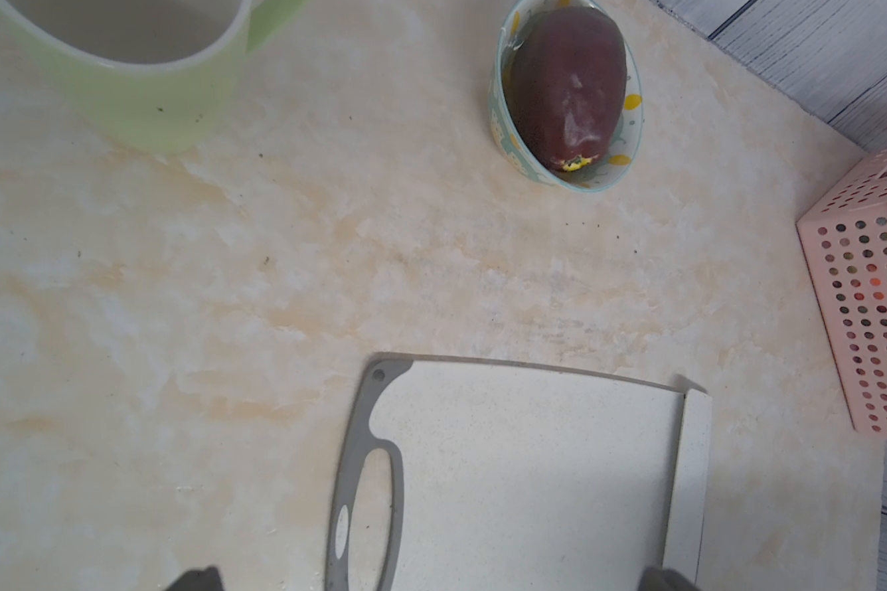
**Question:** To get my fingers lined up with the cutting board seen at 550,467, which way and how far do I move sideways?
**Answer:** Right 10.4 centimetres

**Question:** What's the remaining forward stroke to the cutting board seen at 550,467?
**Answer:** 19.2 centimetres

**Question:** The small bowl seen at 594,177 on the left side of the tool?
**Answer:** No

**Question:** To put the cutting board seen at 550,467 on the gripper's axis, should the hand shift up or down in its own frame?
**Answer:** Down

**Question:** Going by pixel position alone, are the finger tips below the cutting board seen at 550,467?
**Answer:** Yes

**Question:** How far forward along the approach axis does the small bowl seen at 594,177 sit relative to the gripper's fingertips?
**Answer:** 24.6 centimetres

